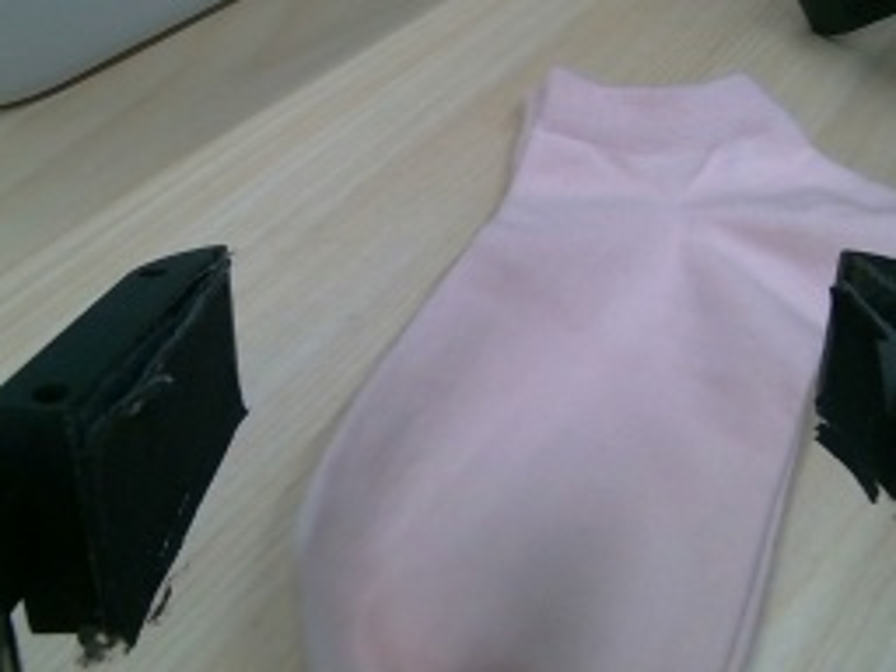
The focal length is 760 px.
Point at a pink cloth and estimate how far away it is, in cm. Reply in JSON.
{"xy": [540, 512], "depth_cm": 14.9}
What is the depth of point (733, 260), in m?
0.188
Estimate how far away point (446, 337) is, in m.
0.170
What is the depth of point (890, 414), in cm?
8.2
